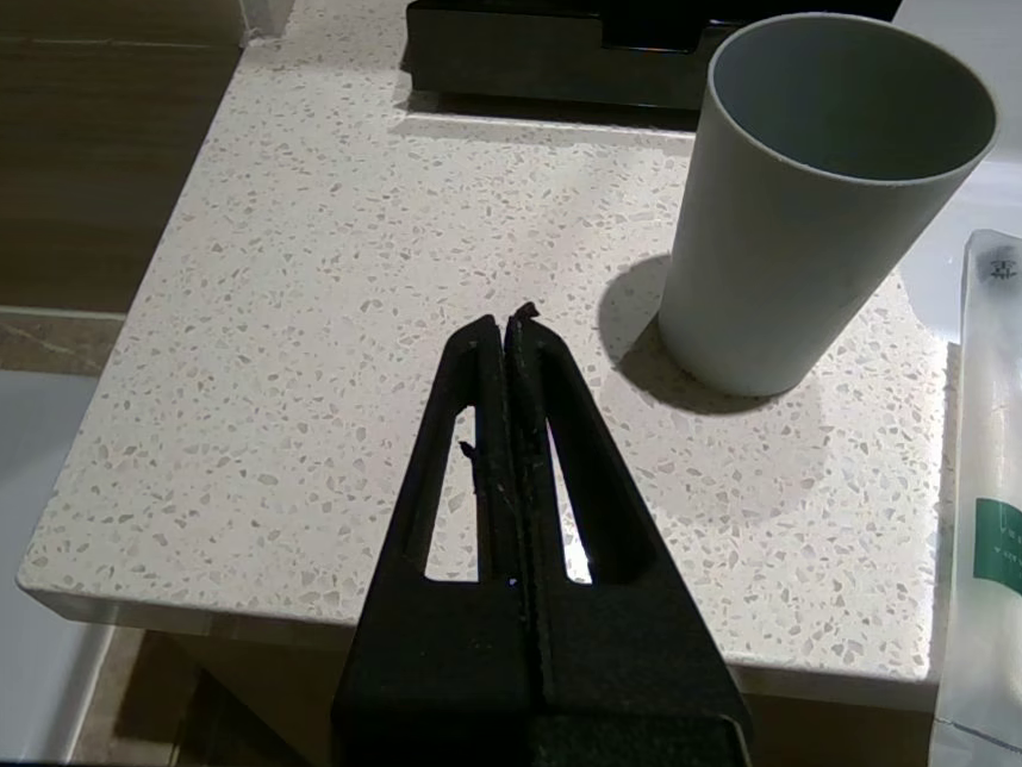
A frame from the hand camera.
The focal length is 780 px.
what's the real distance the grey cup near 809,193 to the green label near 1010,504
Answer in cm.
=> Around 12.3 centimetres, point to point.
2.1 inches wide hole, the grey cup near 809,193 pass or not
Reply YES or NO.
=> NO
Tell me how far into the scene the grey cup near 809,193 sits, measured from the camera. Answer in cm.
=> It's 21.4 centimetres away.
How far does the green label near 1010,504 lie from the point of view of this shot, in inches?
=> 9.6 inches, roughly.
